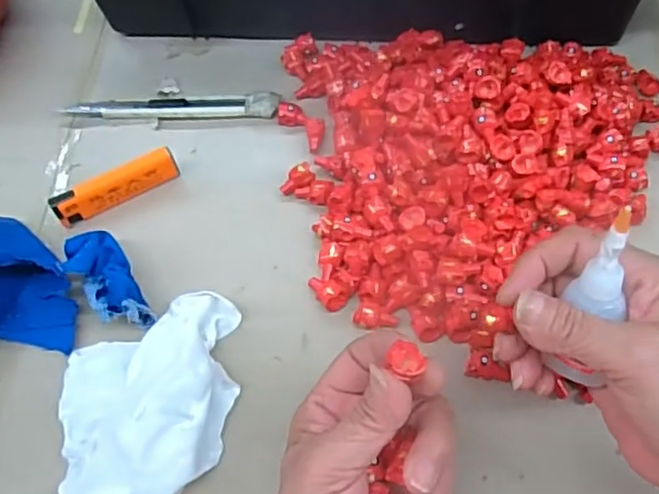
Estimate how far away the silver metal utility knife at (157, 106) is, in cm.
46.2
